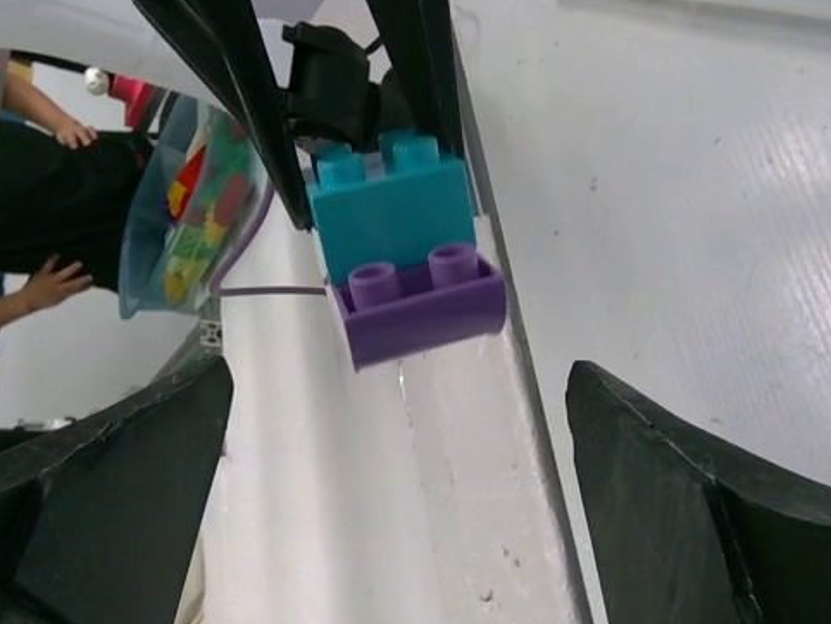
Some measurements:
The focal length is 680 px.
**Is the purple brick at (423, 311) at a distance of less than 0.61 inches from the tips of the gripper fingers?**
no

